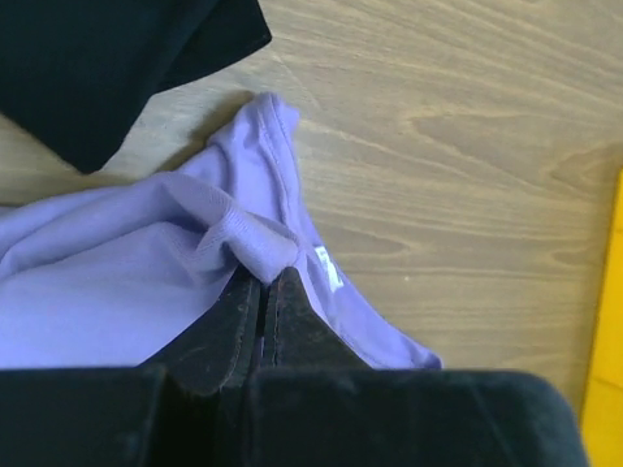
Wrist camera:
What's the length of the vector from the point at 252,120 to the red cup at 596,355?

No red cup in view

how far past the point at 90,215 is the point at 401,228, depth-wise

12.3 cm

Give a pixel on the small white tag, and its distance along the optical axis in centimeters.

328,264, 25.9 cm

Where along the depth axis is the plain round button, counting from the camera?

Not in view

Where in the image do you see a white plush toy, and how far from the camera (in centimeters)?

Not in this picture

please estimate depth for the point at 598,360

42.3 cm

